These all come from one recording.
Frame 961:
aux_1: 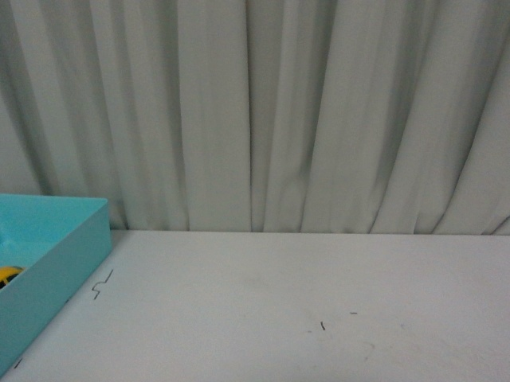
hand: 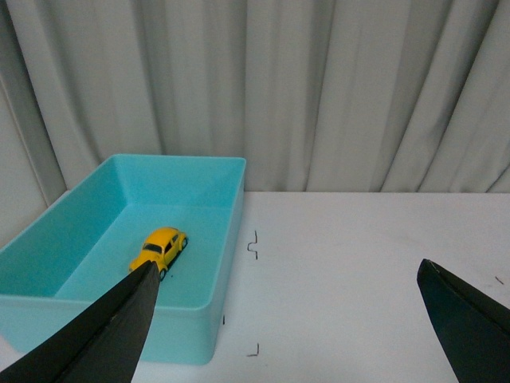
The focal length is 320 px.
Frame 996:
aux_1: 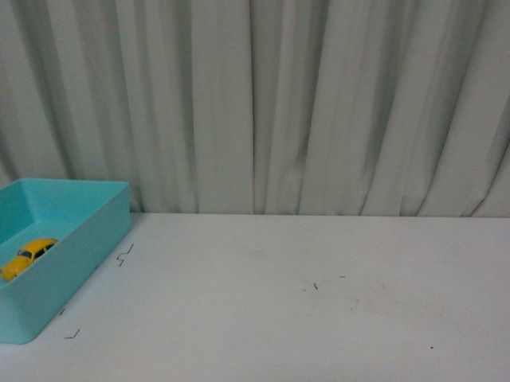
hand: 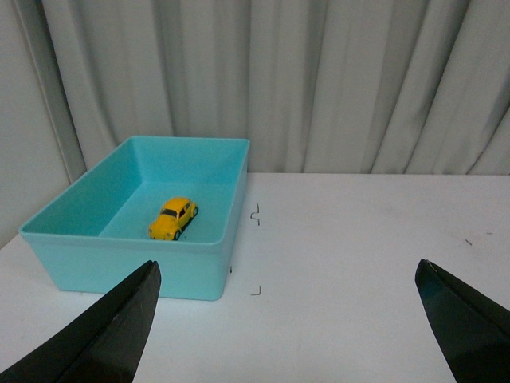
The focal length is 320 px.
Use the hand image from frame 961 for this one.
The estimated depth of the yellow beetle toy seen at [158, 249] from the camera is 415 millimeters.
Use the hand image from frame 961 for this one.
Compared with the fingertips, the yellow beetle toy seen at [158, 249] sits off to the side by 133 millimeters to the left.
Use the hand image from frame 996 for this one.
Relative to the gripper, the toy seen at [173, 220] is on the left.
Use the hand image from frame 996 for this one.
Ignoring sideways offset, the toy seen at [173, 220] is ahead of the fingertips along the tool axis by 310 millimeters.
